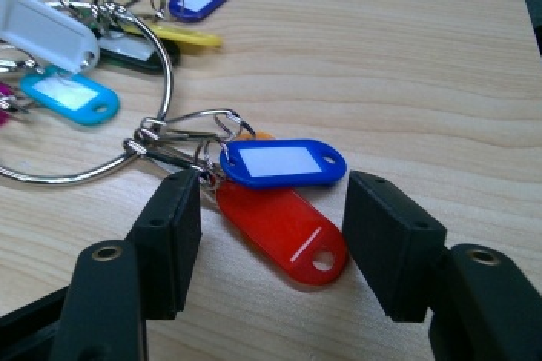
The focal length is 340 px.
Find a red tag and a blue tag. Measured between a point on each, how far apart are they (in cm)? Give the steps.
Red tag: at (278, 220), depth ≈ 10.8 cm
Blue tag: at (271, 163), depth ≈ 11.3 cm
Offset in the image plane ≈ 1.9 cm
Depth offset = 11.3 - 10.8 = 0.5 cm
Total distance = sqrt(offset in the image plane^2 + depth offset^2) = sqrt(1.9^2 + 0.5^2) = 2.0 cm
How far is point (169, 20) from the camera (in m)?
0.17
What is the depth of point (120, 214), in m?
0.12
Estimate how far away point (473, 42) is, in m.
0.16
